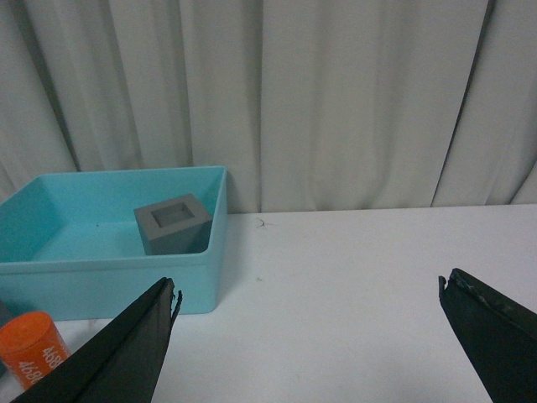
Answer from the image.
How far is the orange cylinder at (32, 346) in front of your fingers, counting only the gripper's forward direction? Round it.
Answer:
~5in
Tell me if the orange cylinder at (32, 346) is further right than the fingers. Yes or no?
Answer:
no
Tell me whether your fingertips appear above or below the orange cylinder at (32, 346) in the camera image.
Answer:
above
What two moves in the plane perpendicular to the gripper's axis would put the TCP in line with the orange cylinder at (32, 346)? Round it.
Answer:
left 9in and down 8in
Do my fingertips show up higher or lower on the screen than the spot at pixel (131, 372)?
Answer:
higher
